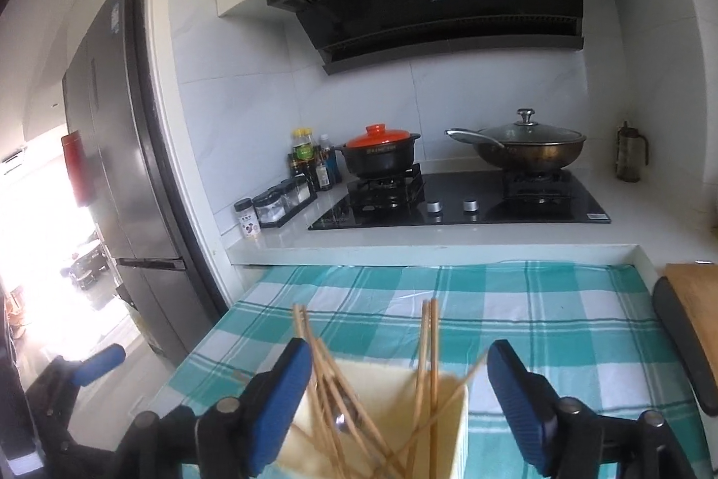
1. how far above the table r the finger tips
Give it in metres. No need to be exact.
I'd estimate 0.26 m.
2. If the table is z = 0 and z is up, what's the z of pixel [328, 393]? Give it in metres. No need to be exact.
It's 0.10 m up.
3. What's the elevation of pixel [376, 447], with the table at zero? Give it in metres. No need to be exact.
It's 0.06 m up.
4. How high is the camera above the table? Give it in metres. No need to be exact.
The camera is at 0.35 m.
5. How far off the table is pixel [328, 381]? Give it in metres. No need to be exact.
Its height is 0.11 m.
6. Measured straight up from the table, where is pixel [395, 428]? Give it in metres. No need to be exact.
Its height is 0.06 m.
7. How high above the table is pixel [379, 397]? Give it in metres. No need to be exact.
It's 0.08 m up.
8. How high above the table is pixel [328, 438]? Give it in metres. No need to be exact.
Its height is 0.07 m.
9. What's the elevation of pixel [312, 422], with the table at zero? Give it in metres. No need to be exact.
It's 0.09 m up.
